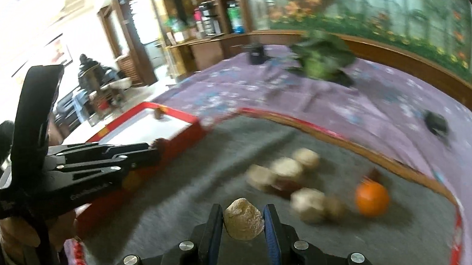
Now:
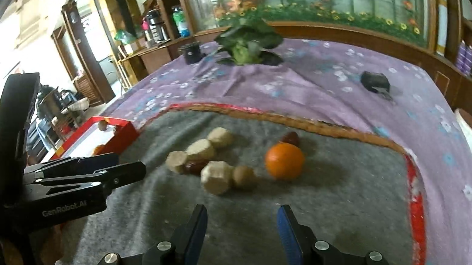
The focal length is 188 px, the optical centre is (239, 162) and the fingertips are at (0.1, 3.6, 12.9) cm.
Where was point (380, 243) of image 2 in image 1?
out of view
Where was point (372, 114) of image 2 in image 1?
[433, 159]
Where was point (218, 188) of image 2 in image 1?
[314, 218]
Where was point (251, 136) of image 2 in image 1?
[337, 164]
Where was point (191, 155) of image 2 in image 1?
[279, 175]
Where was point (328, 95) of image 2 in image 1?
[399, 131]
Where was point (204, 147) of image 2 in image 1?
[293, 168]
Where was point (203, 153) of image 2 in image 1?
[294, 175]
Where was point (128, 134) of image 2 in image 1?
[193, 130]
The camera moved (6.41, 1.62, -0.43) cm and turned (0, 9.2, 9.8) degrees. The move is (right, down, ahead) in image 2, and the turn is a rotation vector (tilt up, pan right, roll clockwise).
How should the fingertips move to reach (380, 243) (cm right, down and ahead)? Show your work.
Match in image 1: out of view, so can't triangulate
Depth by eye ≈ 11.0 cm
Right of the camera ≈ 11.4 cm
Down from the camera ≈ 6.6 cm
Offset = (right, down, depth) - fingertips = (11.4, 6.6, 11.0) - (0.1, 3.6, 12.9) = (11.3, 3.0, -1.9) cm
Would closing now pinch that exact spot? no
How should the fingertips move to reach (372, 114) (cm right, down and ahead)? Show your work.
Match in image 1: (433, 159)
Lens distortion: too large to triangulate
Depth by eye ≈ 21.4 cm
Right of the camera ≈ 19.0 cm
Down from the camera ≈ -6.9 cm
Offset = (right, down, depth) - fingertips = (19.0, -6.9, 21.4) - (0.1, 3.6, 12.9) = (18.9, -10.5, 8.5) cm
Would closing now pinch that exact spot? no
